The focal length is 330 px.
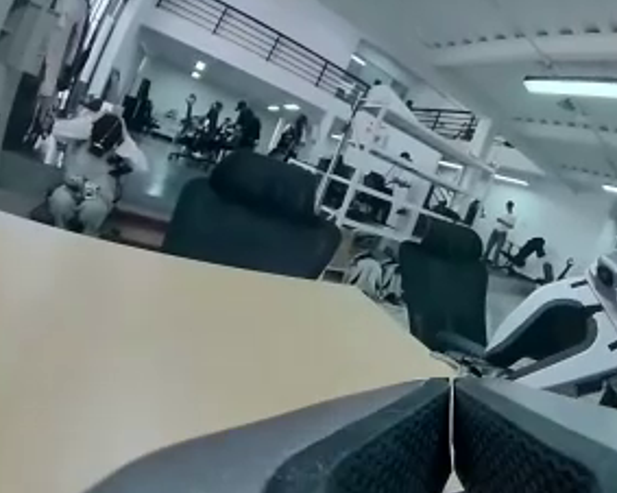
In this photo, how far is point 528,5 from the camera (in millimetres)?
1775

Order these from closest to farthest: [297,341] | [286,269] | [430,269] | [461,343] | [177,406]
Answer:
[177,406] < [297,341] < [461,343] < [286,269] < [430,269]

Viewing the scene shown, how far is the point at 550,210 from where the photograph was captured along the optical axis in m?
3.655

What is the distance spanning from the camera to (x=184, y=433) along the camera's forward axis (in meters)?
0.353

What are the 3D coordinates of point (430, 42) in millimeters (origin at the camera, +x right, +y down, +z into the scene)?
(1218, -2332, 3160)

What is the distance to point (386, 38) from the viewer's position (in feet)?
10.796

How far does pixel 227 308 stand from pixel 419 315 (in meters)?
0.820

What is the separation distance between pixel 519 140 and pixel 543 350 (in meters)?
4.385

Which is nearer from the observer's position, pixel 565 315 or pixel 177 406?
pixel 565 315

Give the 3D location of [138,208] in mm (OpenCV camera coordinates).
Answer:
(-1407, -287, 2818)

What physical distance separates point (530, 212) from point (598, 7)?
3.095 metres

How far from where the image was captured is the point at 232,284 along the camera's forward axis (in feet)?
2.496

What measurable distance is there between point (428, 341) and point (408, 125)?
2.737m

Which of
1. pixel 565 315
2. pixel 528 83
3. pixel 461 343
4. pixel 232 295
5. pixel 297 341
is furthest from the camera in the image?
pixel 528 83

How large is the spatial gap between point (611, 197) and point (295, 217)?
4363 mm

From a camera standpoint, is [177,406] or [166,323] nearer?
[177,406]

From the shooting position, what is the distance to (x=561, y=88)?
2.081 meters

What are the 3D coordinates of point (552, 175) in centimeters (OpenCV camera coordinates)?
(317.7, -95.2, 348.8)

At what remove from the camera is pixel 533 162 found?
3.521 meters

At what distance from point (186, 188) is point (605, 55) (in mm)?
2882

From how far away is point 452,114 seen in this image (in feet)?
13.790

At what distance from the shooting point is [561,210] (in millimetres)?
3535

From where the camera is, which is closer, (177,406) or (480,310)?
(177,406)
